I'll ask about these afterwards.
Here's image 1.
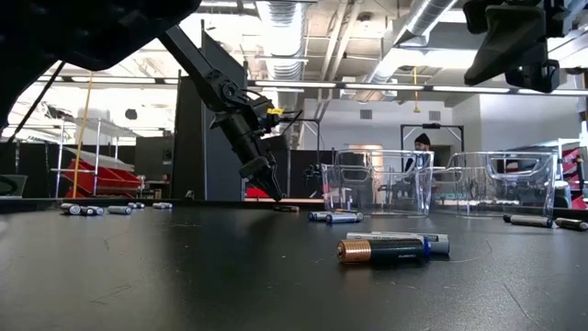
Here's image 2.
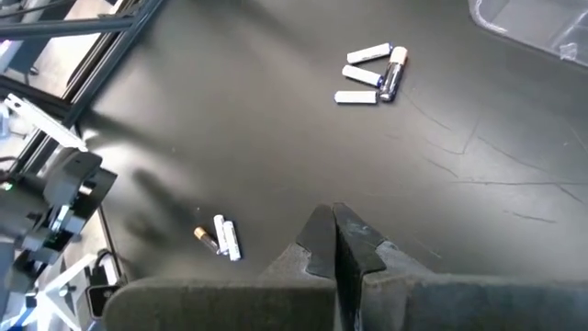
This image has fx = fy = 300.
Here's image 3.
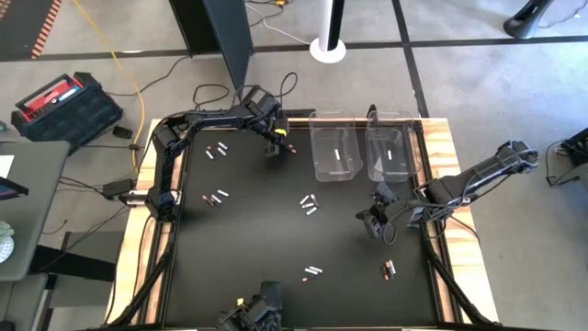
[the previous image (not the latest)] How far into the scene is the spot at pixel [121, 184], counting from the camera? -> I'd estimate 45.7 centimetres.
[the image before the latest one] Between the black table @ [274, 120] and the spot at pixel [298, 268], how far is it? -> My estimate is 29.1 centimetres.
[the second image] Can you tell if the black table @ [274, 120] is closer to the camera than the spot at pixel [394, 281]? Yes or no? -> No
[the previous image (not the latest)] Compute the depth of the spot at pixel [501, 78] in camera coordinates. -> It's about 24.0 centimetres away.
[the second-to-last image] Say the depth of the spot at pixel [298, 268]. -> About 6.2 centimetres.
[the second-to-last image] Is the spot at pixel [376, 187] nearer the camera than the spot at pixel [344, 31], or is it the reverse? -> Should be the spot at pixel [376, 187].
